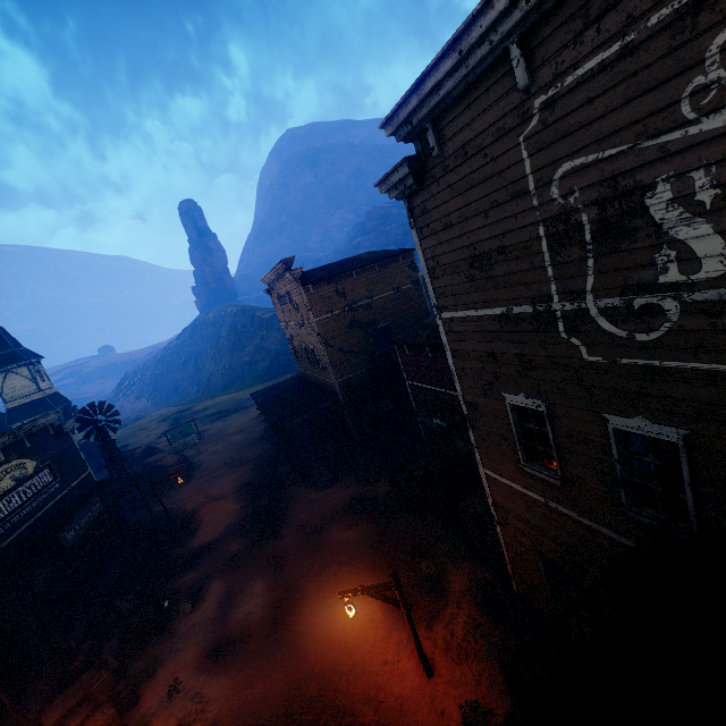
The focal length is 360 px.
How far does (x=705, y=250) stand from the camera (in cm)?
365

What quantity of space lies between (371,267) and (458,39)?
59.4ft

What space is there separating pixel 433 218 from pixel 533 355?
3225 mm

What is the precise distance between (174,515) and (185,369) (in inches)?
2352

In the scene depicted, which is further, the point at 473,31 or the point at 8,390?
the point at 8,390

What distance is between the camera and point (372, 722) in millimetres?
9086

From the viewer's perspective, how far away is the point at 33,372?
1484 inches

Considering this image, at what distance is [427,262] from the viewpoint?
25.7ft

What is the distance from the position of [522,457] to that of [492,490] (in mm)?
1982

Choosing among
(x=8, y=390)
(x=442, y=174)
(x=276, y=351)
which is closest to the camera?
(x=442, y=174)

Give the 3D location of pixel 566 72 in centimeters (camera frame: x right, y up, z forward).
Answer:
(232, 332, 414)

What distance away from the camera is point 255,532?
18688mm

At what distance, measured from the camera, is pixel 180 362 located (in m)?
79.6

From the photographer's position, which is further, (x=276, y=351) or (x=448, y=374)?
(x=276, y=351)

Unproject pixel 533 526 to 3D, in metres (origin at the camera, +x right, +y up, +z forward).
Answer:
(3.78, -3.63, 8.03)

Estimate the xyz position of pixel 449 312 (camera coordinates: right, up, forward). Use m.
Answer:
(1.85, 1.08, 7.75)

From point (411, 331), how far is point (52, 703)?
18.0m

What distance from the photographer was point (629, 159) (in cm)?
393

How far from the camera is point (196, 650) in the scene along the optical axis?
12852 millimetres

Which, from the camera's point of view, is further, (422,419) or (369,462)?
(369,462)

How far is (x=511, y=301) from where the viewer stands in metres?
6.16

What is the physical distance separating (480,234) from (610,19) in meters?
2.89

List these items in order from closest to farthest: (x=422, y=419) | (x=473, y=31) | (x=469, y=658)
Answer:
1. (x=473, y=31)
2. (x=469, y=658)
3. (x=422, y=419)
